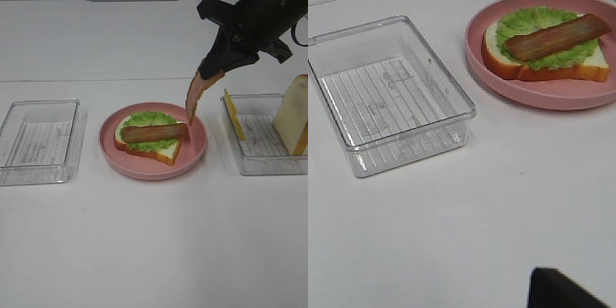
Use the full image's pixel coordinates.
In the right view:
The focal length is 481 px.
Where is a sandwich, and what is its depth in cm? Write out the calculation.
Location: (549, 44)
Edge pixels: (482, 43), (598, 44)
Size in the image = sqrt((598 - 482)^2 + (44 - 43)^2) = 116 px
Real size: about 13.0 cm
Depth = focal length * real size / size in the image = 481 * 13.0 / 116 = 53.9 cm
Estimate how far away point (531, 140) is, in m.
0.50
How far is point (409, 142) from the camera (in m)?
0.47
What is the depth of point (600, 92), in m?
0.54
